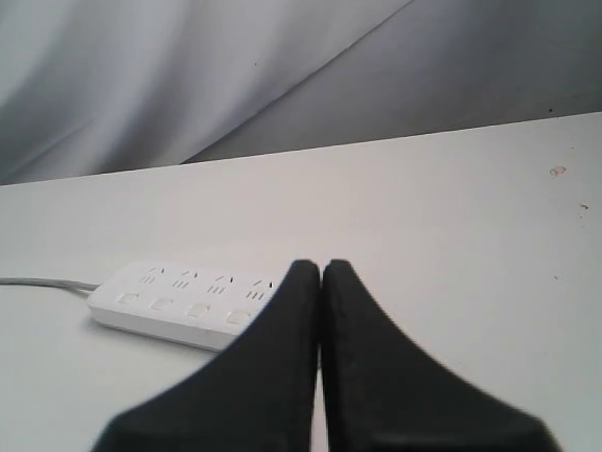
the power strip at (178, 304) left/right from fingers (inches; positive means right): -4.5
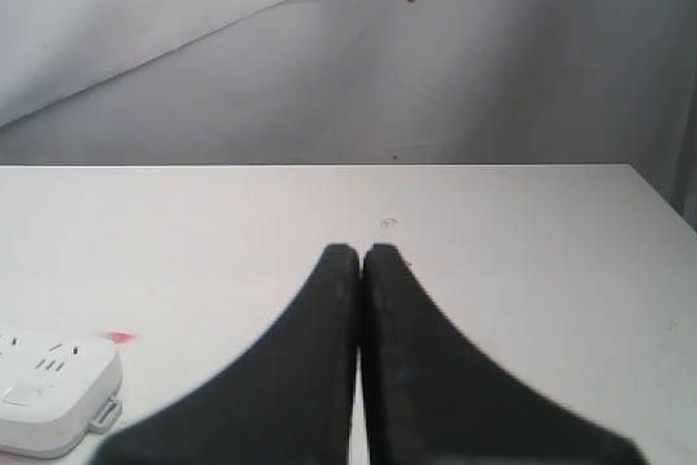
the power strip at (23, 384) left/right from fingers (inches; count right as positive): -7.3
